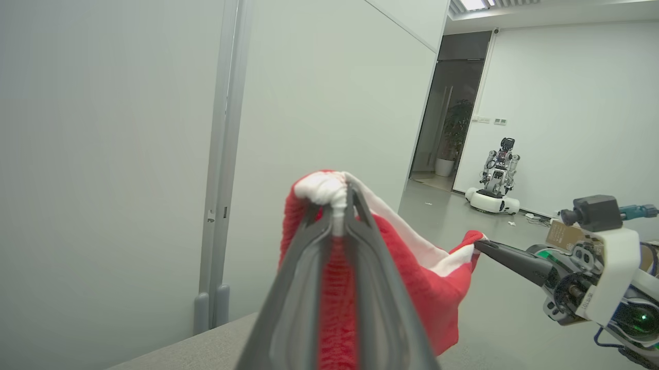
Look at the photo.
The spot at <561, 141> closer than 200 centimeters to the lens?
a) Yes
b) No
b

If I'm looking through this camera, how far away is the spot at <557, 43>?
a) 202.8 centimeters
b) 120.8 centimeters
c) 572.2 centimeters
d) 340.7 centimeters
d

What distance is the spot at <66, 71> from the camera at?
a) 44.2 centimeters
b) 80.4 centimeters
a

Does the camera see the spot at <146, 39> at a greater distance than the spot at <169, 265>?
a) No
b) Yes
a

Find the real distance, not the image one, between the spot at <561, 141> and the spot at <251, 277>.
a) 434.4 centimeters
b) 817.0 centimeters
a

